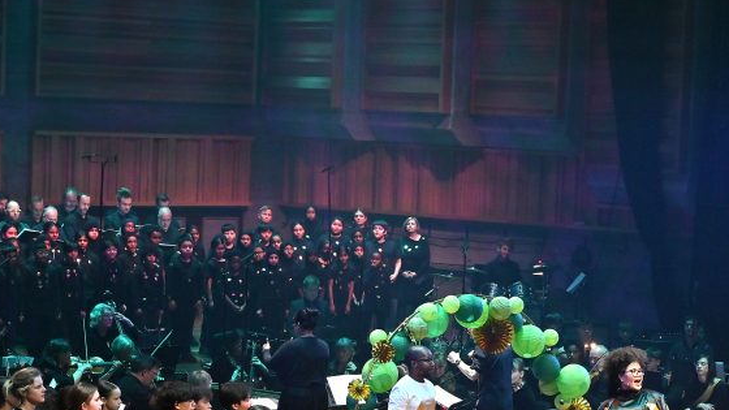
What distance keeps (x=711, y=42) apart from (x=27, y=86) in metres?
8.88

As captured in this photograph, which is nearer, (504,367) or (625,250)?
(504,367)

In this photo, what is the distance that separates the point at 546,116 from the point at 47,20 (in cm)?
670

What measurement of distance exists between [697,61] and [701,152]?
1069 mm

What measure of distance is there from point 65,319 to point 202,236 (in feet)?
21.4

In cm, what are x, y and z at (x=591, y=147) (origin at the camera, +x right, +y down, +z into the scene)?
(285, -72, 2158)

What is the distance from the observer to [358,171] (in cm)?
2398

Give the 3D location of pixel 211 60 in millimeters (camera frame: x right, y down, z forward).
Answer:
(-2135, -2016, 23980)

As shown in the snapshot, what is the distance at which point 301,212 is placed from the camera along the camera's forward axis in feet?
80.2

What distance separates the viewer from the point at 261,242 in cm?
1933

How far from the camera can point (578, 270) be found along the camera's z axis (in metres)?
20.8

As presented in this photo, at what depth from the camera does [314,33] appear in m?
23.7

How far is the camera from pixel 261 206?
24574mm

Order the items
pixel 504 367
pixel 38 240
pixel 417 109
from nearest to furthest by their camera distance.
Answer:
1. pixel 504 367
2. pixel 38 240
3. pixel 417 109

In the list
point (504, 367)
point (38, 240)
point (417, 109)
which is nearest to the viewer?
point (504, 367)

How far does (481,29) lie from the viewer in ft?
72.7

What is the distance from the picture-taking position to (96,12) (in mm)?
23029

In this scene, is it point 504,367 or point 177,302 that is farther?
point 177,302

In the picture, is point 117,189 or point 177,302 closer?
point 177,302

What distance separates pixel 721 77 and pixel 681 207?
161cm

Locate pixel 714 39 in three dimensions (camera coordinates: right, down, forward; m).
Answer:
(4.08, -1.93, 20.09)

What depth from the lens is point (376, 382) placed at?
12.0 metres

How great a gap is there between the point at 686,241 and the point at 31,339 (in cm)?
779
